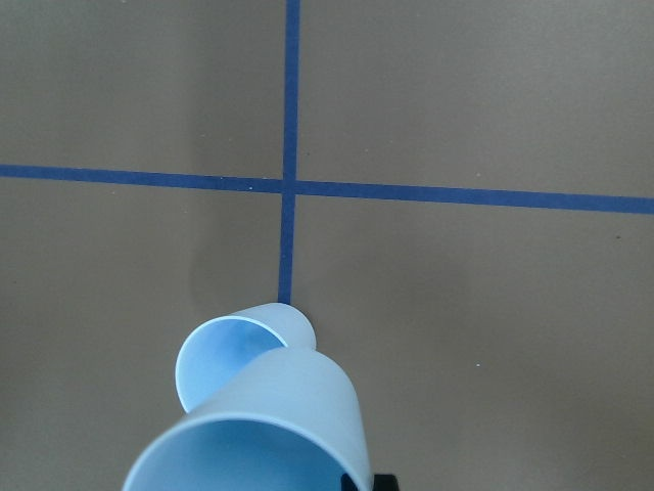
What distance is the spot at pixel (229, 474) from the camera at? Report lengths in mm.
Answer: 178 millimeters
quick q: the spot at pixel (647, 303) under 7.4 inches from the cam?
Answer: Nope
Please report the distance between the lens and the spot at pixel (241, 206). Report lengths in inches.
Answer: 13.5 inches
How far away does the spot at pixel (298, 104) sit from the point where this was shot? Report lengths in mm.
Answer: 328 millimeters
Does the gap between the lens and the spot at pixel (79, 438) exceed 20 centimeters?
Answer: Yep
